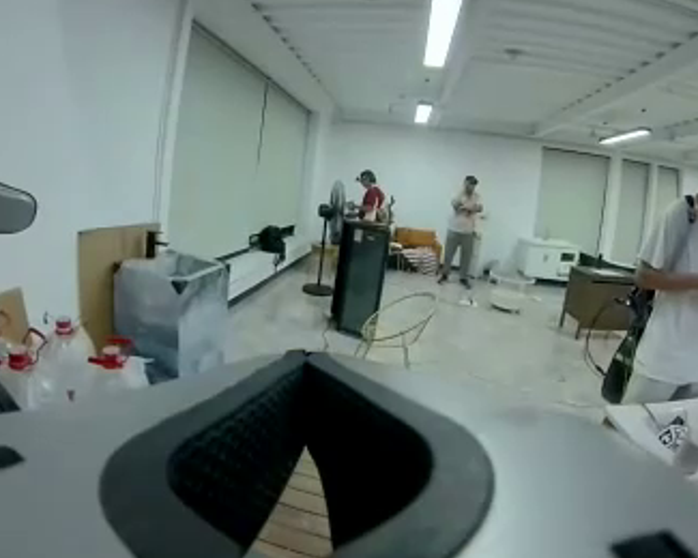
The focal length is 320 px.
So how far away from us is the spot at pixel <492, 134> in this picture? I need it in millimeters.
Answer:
5503 mm
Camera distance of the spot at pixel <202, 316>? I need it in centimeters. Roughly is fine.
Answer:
184 cm
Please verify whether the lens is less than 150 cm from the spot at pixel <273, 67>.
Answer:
no
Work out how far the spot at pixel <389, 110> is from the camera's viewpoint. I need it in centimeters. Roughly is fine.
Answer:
542 cm
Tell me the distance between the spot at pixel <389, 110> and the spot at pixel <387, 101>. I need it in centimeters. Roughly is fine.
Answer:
31 cm
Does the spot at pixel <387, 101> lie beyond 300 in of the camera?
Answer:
no
